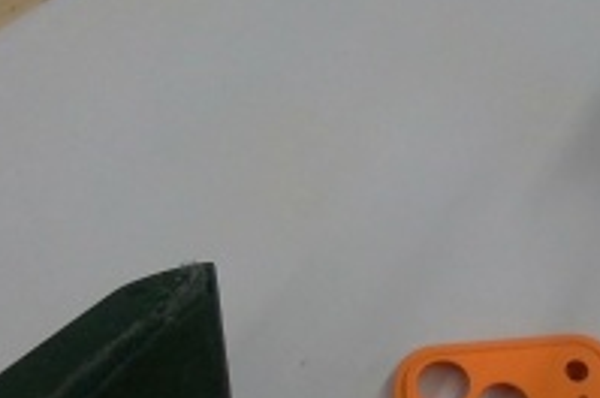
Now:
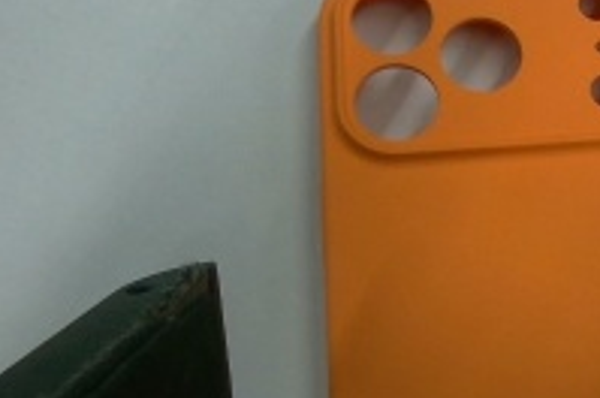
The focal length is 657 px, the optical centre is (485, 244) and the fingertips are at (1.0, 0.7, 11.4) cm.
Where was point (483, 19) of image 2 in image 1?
[503, 383]
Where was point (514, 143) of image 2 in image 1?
out of view
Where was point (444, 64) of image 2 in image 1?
out of view
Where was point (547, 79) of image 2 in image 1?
out of view
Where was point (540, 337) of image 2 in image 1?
out of view
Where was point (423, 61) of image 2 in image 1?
out of view
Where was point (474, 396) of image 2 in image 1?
out of view
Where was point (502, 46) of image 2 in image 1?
out of view
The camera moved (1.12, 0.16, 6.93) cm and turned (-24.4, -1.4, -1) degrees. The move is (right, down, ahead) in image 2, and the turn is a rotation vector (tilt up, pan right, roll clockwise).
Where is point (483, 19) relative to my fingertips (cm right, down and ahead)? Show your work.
In image 1: (503, 383)
Lens distortion: small
Without the rotation = (503, 383) rotated by (24.4, 1.4, 1) degrees = (519, 99)
Shift in y = 99 - 19 = 80 px
Pixels from centre = 99 - 244 = -145 px
Depth = (focal length * move down - pixels from centre * move ahead) / shift = (657 * 0.16 - (-145) * 6.93) / 80 = (105.12 - (-1004.85)) / 80 = 1109.97 / 80 = 13.9 cm
Right of the camera = (x - centre x) * depth / focal length = (483 - 485) * 13.9 / 657 = 0.0 cm
Down from the camera = (y - centre y) * depth / focal length = (19 - 244) * 13.9 / 657 = -4.8 cm
Offset = (right, down, depth) - fingertips = (0.0, -4.8, 13.9) - (1.0, 0.7, 11.4) = (-1.0, -5.5, 2.5) cm
Is that point where the fingertips would close? no
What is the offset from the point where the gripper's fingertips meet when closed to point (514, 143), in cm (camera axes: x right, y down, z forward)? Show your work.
In image 1: out of view, so can't triangulate
Depth ≈ 12.9 cm
Right of the camera = (x - centre x) * depth / focal length = (514 - 485) * 12.9 / 657 = 0.6 cm
Down from the camera = (y - centre y) * depth / focal length = (143 - 244) * 12.9 / 657 = -2.0 cm
Offset = (right, down, depth) - fingertips = (0.6, -2.0, 12.9) - (1.0, 0.7, 11.4) = (-0.4, -2.7, 1.5) cm
Is that point where the fingertips would close? no
